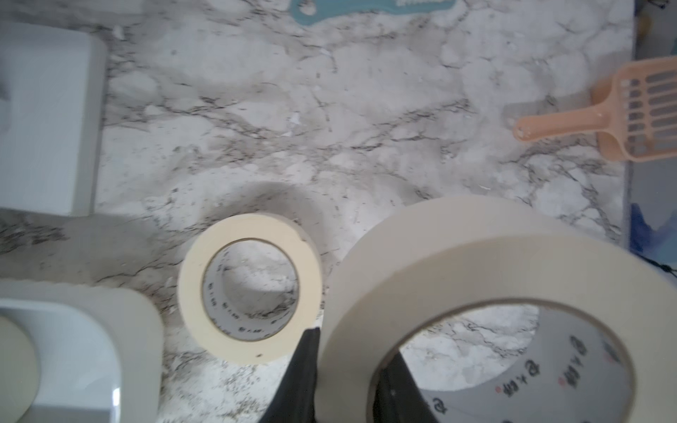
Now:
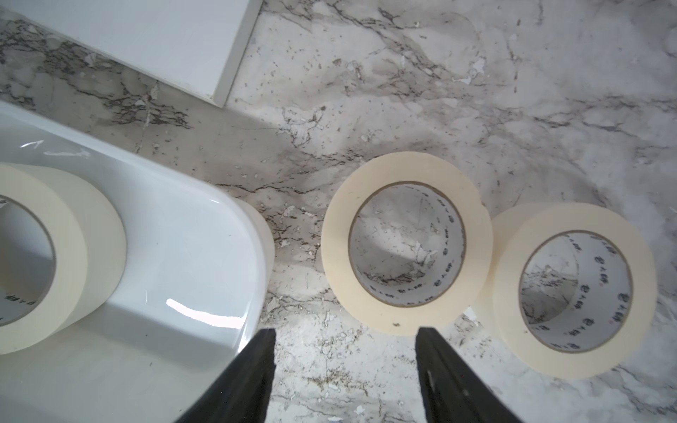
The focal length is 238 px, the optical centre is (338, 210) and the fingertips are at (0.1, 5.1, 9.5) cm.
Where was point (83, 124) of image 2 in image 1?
out of view
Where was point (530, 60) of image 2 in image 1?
[336, 103]
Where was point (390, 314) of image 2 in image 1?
[253, 349]
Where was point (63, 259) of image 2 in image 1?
out of view
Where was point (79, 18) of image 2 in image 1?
out of view
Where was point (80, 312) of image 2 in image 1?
out of view
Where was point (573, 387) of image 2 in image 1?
[444, 354]
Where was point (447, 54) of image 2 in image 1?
[266, 117]
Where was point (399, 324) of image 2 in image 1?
[261, 354]
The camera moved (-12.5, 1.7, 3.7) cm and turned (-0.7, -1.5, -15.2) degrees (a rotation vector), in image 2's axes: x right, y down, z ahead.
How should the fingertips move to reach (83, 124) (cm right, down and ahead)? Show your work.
In image 1: out of view, so can't triangulate
Depth by eye ≈ 18.5 cm
Right of the camera ≈ -20.0 cm
Down from the camera ≈ -6.3 cm
Offset = (right, down, depth) − fingertips = (-20.0, -6.3, 18.5) − (0.1, 5.1, 9.5) = (-20.1, -11.4, 9.0) cm
Between the fingers? no
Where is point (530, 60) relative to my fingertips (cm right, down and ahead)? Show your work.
In image 1: (336, 103)
Lens distortion: small
With the camera's turn undone = (336, 103) rotated by (0.7, 1.5, 15.2) degrees = (371, 103)
Parallax in x = 371 − 530 = -159 px
Pixels from centre = 371 − 338 = 33 px
Depth = (focal length × move right − pixels from centre × move ahead) ÷ parallax = (238 × (-12.5) − 33 × 3.7) ÷ (-159) = (-2975 − 122.1) ÷ (-159) = -3097.1 ÷ (-159) = 19.5 cm
Right of the camera ≈ 15.8 cm
Down from the camera ≈ -11.5 cm
Offset = (right, down, depth) − fingertips = (15.8, -11.5, 19.5) − (0.1, 5.1, 9.5) = (15.7, -16.6, 10.0) cm
Between the fingers? no
